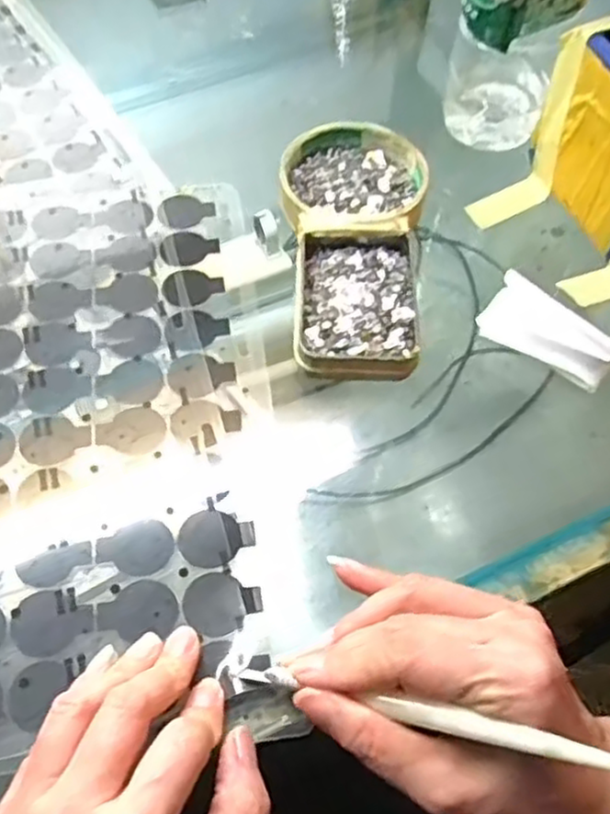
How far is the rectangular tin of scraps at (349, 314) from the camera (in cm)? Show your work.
Opposite edges: (356, 231), (356, 380)
True size ≈ 7.8 cm
Apparent size = 380 − 231 = 149 px
Focal length ≈ 710 px
Depth = focal length × true size / apparent size = 710 × 7.8 / 149 = 37.2 cm
